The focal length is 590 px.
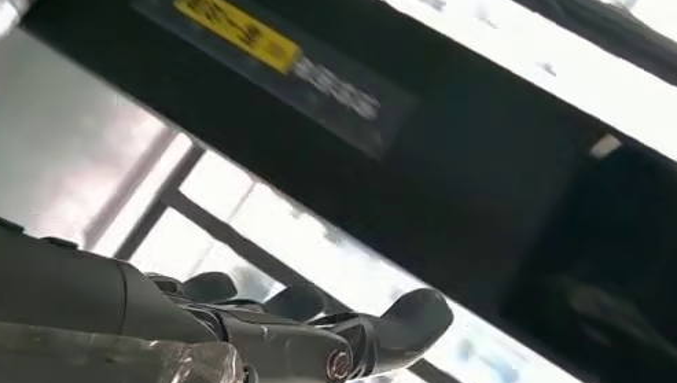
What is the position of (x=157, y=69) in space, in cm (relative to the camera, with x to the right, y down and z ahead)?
(-11.8, -7.9, 37.2)

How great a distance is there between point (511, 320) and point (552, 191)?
79 millimetres

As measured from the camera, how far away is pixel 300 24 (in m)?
0.37

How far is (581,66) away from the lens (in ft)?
8.86

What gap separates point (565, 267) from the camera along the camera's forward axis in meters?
0.35

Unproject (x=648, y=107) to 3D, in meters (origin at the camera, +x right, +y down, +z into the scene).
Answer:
(1.366, -0.374, 2.668)

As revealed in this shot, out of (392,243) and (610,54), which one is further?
(610,54)

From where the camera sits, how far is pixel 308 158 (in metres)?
0.36

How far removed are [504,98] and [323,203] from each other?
0.419 feet

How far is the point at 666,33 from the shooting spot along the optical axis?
272.0cm

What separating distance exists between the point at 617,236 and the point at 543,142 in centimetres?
6.8

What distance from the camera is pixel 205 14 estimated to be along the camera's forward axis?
37.6 centimetres

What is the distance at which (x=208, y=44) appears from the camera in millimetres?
373

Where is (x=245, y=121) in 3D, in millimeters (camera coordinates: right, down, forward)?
(-59, -44, 365)

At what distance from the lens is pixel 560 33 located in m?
2.72

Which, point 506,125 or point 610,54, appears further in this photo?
point 610,54

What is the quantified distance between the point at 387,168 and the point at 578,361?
0.15 metres

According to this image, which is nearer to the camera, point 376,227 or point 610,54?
point 376,227

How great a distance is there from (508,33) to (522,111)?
2551 mm

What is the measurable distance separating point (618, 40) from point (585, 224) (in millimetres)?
2681

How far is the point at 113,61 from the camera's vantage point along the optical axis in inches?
14.76
